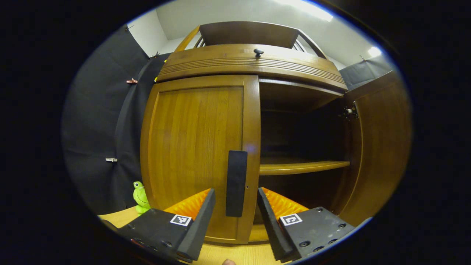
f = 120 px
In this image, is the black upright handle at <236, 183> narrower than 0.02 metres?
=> no
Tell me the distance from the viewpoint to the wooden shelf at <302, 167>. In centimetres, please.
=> 21.8 centimetres
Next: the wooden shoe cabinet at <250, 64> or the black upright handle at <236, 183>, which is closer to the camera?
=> the black upright handle
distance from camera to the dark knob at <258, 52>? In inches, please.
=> 8.9 inches
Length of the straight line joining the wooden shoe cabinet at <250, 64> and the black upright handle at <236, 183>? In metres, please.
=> 0.292 metres
